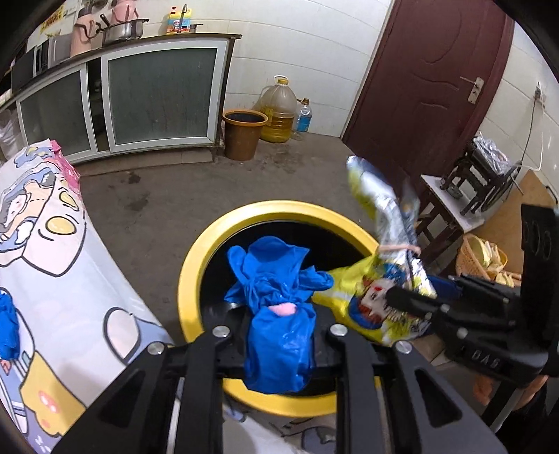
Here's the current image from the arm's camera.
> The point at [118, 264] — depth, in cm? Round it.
Around 66 cm.
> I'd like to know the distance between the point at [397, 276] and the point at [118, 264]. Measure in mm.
Just about 882 mm.
